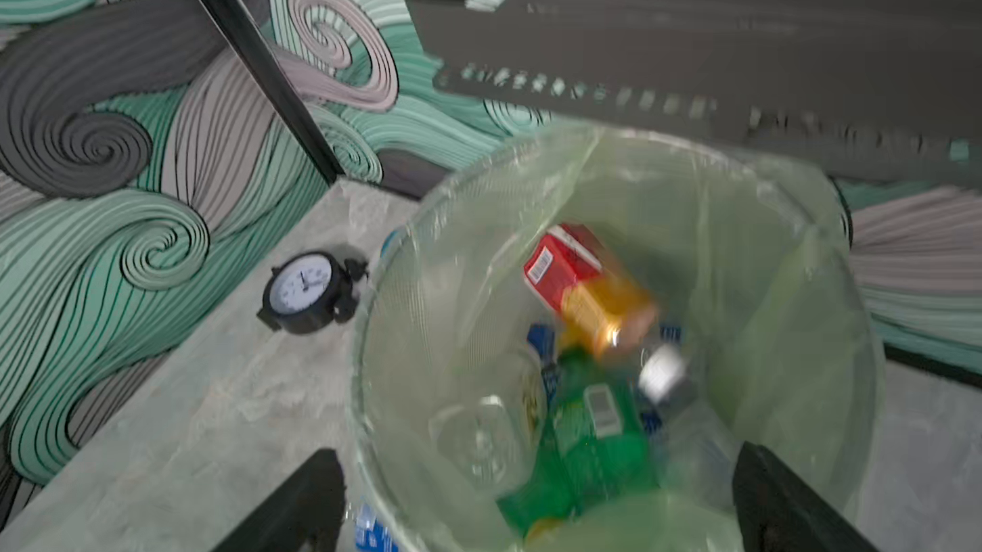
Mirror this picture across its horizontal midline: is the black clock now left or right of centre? left
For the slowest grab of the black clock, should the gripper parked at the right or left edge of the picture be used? right
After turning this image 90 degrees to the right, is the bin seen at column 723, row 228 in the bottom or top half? bottom
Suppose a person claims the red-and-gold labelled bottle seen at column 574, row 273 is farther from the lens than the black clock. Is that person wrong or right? wrong
